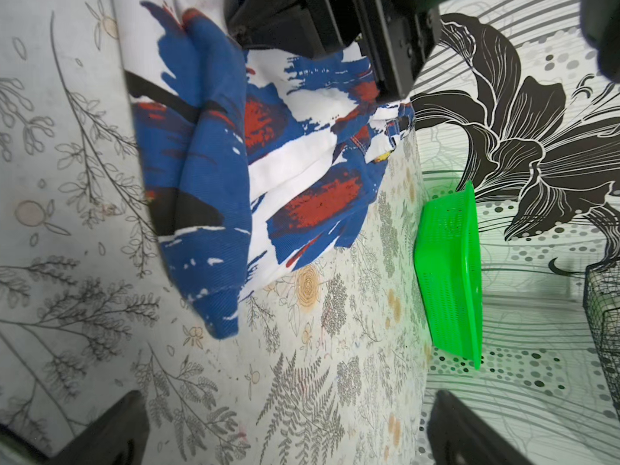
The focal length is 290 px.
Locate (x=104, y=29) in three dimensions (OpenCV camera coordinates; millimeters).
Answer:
(-97, -89, 132)

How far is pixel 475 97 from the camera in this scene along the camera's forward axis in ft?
2.105

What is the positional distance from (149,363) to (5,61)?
13.2 centimetres

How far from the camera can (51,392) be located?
0.107m

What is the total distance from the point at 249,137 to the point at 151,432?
6.43 inches

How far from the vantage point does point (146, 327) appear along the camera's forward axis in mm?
141

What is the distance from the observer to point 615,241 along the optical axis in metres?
0.685

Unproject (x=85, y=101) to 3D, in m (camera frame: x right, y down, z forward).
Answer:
(-0.100, -0.054, 0.124)

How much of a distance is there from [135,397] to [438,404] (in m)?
0.094

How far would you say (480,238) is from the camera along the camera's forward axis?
2.622 ft

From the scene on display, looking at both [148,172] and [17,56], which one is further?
[148,172]

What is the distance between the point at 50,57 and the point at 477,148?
0.761m

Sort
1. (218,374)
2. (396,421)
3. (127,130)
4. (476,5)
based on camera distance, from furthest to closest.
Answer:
(476,5) > (396,421) > (218,374) > (127,130)

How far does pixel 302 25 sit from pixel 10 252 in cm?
14.4

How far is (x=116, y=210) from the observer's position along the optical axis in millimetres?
132

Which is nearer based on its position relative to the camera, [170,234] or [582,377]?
[170,234]

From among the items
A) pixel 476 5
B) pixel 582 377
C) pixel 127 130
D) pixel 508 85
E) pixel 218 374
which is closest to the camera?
pixel 127 130

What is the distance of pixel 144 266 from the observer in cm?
14.2

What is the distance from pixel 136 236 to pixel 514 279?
94.0 centimetres

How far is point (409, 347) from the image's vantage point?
22.25 inches

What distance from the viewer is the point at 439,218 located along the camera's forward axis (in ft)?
2.097

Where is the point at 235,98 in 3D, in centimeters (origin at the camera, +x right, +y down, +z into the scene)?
(-4.1, -6.7, 15.6)
